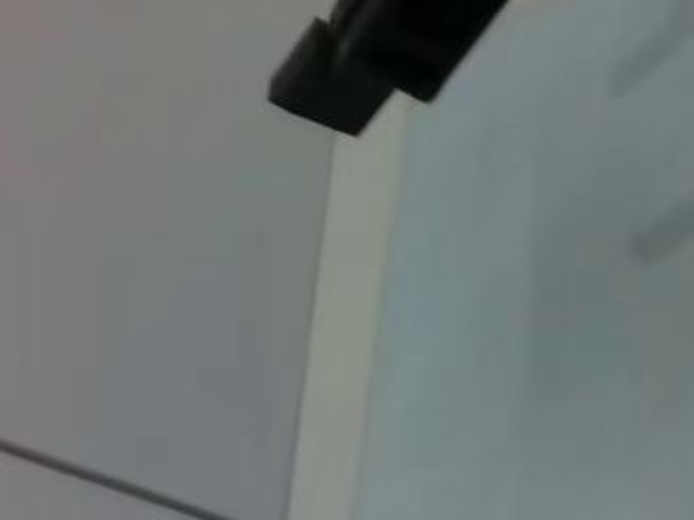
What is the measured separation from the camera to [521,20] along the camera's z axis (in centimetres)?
42.5

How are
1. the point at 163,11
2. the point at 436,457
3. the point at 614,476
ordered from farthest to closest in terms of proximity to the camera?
the point at 163,11 → the point at 436,457 → the point at 614,476

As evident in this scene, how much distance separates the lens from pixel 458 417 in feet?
1.214

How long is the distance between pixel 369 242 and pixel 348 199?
0.095 ft

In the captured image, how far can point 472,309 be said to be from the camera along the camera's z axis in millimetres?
384

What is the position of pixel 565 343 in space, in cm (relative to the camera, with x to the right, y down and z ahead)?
(5.9, 2.2, 34.3)

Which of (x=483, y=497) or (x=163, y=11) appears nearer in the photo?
(x=483, y=497)

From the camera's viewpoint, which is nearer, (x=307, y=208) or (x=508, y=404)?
(x=508, y=404)

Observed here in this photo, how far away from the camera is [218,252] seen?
43.8 cm

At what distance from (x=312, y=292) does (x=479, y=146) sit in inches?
3.42

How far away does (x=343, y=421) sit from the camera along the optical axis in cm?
41.9

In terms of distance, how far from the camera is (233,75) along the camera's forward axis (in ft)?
1.538

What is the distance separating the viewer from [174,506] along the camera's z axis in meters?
0.395

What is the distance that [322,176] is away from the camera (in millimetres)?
485

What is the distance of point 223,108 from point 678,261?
0.640 feet

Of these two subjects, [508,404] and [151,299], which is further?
[151,299]

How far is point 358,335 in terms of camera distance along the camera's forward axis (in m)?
0.432

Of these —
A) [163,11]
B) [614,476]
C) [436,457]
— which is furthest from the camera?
[163,11]

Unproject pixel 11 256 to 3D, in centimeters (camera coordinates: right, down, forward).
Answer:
(-9.9, -0.1, 38.4)

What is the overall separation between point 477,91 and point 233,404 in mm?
131

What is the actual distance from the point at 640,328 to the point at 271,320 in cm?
15.8

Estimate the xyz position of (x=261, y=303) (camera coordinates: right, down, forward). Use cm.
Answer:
(-3.0, 1.5, 44.5)

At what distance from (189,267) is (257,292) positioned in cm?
2.9
